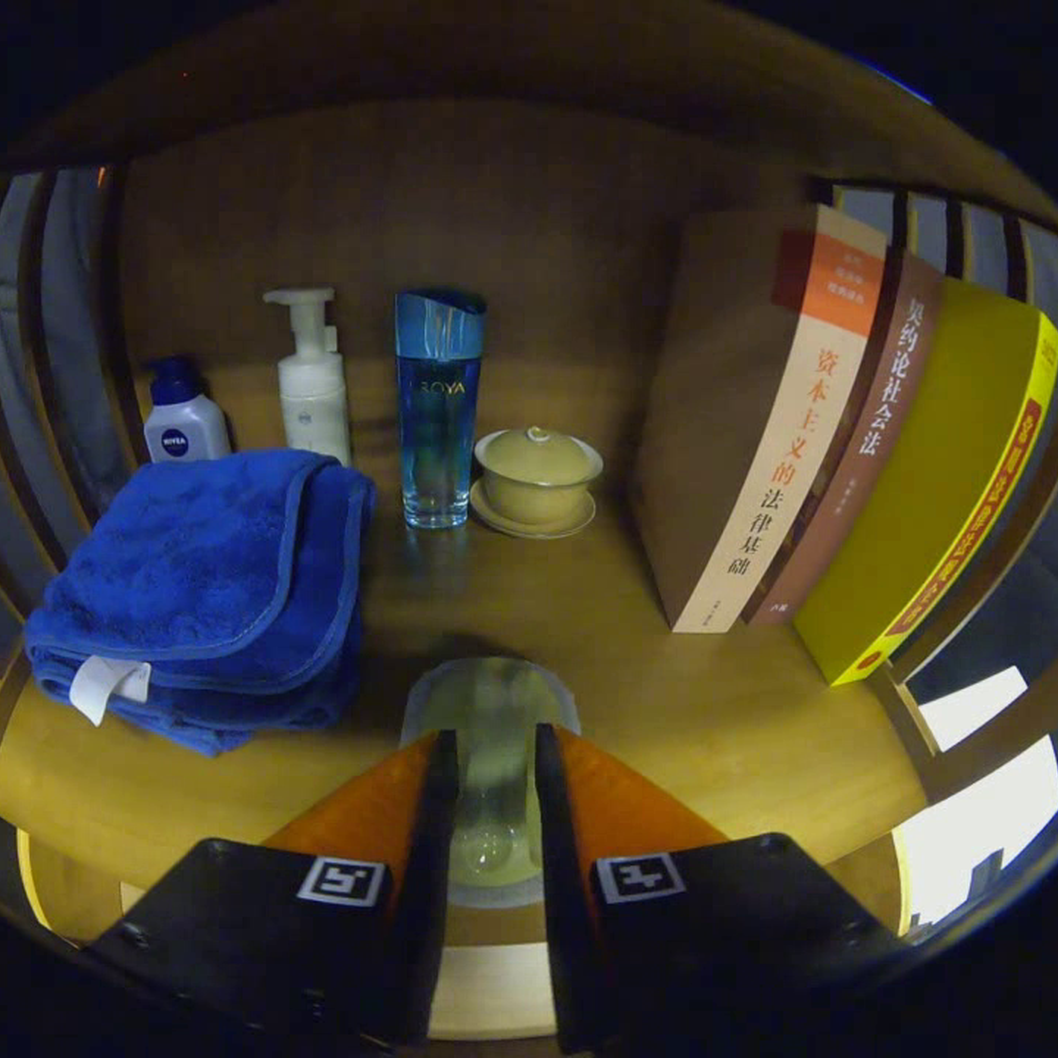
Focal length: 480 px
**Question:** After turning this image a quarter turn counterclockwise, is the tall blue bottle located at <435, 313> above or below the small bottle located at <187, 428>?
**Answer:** above

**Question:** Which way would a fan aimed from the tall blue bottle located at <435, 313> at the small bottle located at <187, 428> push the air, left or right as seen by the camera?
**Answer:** left

